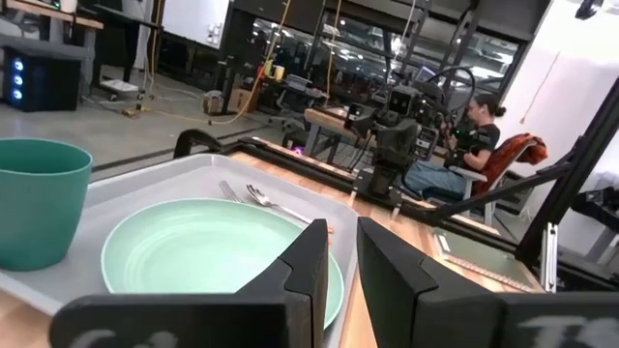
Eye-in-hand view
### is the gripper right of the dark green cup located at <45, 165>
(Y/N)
Y

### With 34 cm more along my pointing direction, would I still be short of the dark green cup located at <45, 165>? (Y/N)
N

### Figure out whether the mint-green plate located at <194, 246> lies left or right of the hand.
Looks like left.

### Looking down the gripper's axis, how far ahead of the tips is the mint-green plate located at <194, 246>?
Approx. 234 mm.

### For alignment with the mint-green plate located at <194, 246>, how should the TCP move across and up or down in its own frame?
It's 155 mm to the left and 153 mm down in the gripper's frame.

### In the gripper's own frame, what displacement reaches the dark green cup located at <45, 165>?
The fingertips will meet the dark green cup located at <45, 165> after a gripper-frame move of 264 mm to the left, 34 mm down and 183 mm forward.

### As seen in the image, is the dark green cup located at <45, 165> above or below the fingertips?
The dark green cup located at <45, 165> appears above the fingertips in the image.

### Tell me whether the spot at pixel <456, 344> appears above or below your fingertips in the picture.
The spot at pixel <456, 344> appears below the fingertips in the picture.

